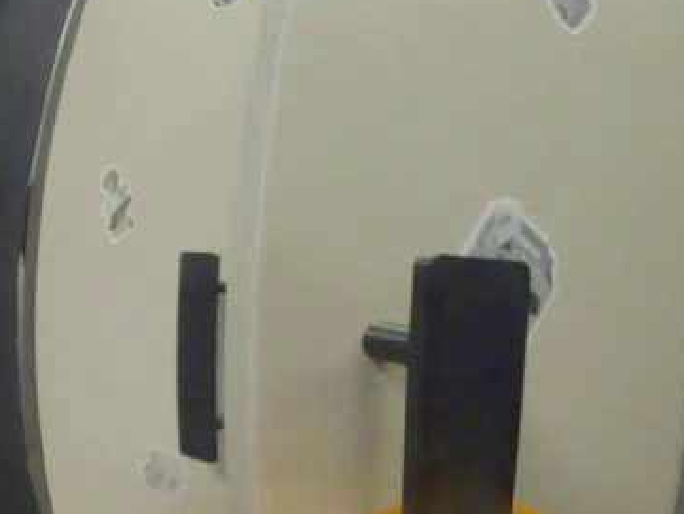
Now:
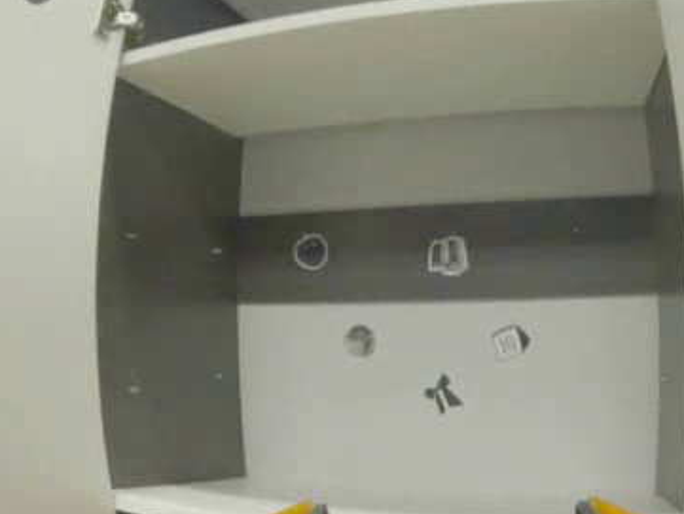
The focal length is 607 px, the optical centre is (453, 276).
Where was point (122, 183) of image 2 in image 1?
hidden
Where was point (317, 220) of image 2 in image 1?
hidden
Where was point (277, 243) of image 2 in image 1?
hidden
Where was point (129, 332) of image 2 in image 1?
hidden
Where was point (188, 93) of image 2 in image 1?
hidden
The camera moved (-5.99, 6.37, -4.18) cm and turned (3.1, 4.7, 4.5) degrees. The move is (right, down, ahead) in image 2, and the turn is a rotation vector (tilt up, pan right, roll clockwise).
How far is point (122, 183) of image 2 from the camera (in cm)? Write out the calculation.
Match in image 1: hidden, so can't triangulate
Depth by eye ≈ 52.0 cm
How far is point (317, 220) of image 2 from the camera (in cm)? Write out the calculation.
Match in image 1: hidden, so can't triangulate
Depth by eye ≈ 73.5 cm
